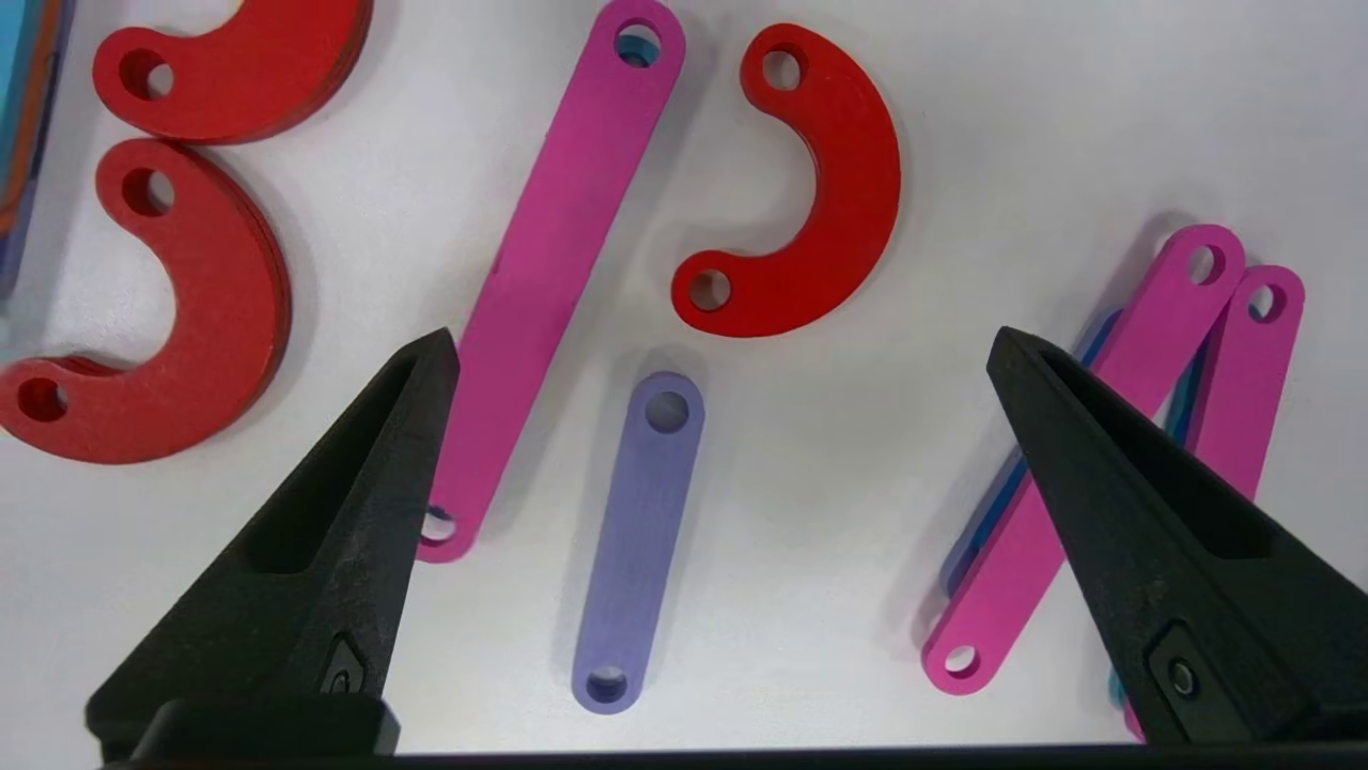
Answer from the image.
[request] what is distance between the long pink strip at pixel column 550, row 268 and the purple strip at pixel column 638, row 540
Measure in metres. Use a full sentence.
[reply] From the long pink strip at pixel column 550, row 268 to the purple strip at pixel column 638, row 540 it is 0.067m.
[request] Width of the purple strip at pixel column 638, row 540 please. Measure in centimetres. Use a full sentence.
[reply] The purple strip at pixel column 638, row 540 measures 1.8cm across.
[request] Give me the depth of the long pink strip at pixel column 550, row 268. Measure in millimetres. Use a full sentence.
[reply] The camera sees the long pink strip at pixel column 550, row 268 at a depth of 147mm.
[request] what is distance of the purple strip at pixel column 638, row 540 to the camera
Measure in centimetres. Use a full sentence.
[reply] The purple strip at pixel column 638, row 540 sits 16.5cm from the camera.
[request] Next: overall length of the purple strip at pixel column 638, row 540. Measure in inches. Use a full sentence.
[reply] End to end, the purple strip at pixel column 638, row 540 spans about 3.4in.
